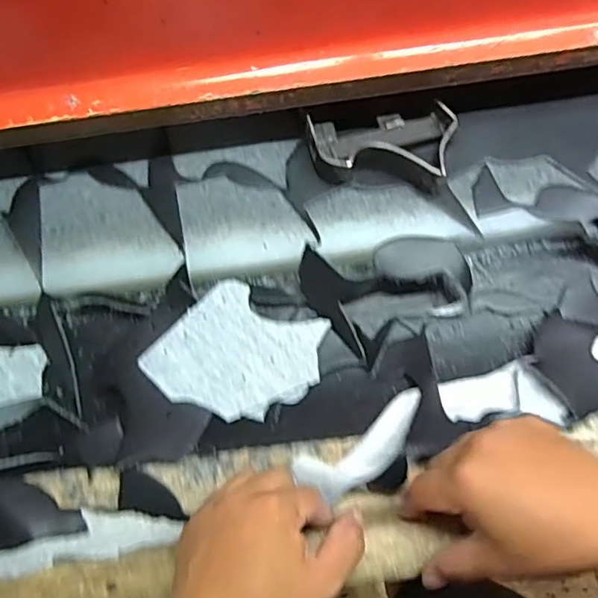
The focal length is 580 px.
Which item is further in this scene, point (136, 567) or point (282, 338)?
point (282, 338)

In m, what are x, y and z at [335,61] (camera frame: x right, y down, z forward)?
(0.027, -0.173, 0.425)

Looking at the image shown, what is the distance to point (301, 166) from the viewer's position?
47.7cm

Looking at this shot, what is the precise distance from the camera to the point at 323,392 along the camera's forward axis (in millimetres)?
446

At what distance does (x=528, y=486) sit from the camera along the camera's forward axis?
299mm

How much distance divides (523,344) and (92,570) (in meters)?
0.35

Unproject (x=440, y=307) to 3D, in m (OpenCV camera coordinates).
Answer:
(0.115, 0.007, 0.473)

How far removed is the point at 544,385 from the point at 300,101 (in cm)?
27.5

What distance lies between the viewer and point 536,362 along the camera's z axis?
1.404 ft

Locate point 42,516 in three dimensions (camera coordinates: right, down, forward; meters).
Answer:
(-0.183, 0.155, 0.415)

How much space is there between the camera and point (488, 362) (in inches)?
17.89

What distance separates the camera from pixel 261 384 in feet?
1.47

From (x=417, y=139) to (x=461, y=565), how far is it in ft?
1.02

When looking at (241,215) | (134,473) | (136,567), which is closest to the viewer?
(136,567)

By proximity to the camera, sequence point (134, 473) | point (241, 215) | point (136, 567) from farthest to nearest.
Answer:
point (241, 215)
point (134, 473)
point (136, 567)

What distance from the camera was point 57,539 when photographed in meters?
0.41

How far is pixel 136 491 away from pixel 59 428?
0.266 ft

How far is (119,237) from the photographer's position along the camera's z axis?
1.522 ft

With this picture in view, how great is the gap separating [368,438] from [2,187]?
0.36m

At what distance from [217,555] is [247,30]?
13.14 inches

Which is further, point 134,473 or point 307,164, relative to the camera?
point 307,164

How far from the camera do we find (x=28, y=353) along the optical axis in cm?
47.1

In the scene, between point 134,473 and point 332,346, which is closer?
point 134,473
